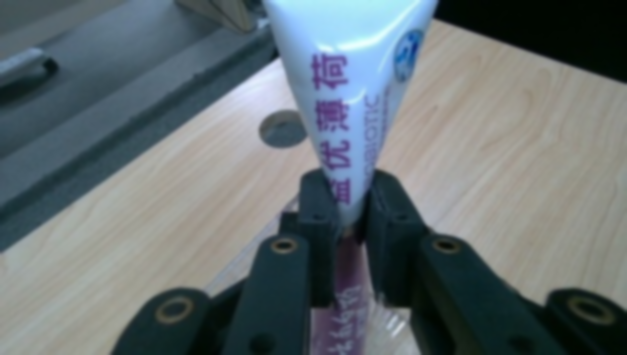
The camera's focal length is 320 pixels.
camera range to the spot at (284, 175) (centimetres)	28
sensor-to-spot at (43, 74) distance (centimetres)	140
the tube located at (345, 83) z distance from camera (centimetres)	7
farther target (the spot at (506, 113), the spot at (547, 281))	spot at (506, 113)
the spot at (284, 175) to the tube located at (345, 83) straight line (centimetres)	21
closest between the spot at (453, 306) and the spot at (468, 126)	spot at (453, 306)
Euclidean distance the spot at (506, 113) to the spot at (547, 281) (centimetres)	16
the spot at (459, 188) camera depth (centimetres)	26
